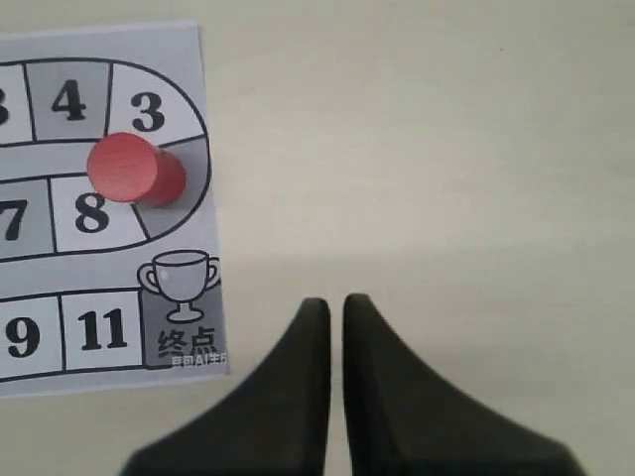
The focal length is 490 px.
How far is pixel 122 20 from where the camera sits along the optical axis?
0.945ft

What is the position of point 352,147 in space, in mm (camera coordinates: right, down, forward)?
(22, -43, 296)

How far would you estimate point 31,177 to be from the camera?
0.290 meters

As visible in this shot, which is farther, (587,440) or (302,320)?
(587,440)

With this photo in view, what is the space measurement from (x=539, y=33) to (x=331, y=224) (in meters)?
0.171

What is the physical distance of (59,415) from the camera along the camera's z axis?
11.43 inches

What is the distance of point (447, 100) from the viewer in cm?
29.8

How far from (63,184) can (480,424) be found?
28.8 cm

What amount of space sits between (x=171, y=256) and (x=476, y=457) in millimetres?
263

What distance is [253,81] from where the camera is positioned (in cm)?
29.3

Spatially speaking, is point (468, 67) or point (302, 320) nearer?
point (302, 320)

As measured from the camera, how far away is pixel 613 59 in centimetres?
30.1

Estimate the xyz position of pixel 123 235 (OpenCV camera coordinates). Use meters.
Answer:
(-0.115, 0.010, 0.292)

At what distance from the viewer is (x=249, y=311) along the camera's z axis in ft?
0.968

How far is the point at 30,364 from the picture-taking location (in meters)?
0.290

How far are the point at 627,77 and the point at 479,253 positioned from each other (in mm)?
140

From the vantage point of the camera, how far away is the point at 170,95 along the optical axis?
0.953 ft

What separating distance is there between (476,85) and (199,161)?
0.173 metres

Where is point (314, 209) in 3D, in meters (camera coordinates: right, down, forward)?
(-0.002, -0.005, 0.296)

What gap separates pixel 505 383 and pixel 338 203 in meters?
0.150
